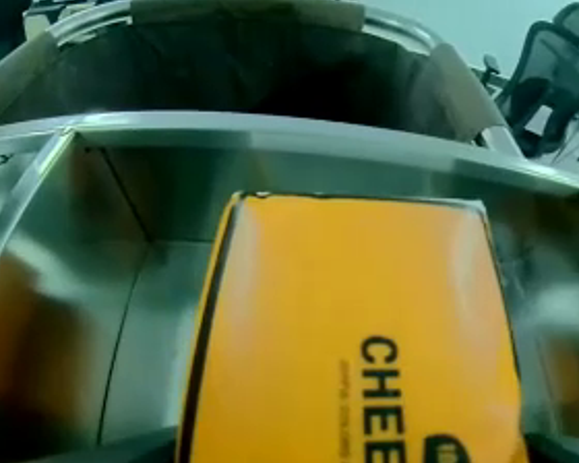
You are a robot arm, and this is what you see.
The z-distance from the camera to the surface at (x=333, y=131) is 14.9 cm.
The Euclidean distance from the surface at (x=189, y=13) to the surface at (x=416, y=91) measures 27.0 cm.
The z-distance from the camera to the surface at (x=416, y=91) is 29.6 cm.
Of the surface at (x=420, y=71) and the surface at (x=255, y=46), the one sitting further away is the surface at (x=255, y=46).
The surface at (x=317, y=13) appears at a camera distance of 32.4 cm.
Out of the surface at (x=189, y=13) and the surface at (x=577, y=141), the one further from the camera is the surface at (x=577, y=141).
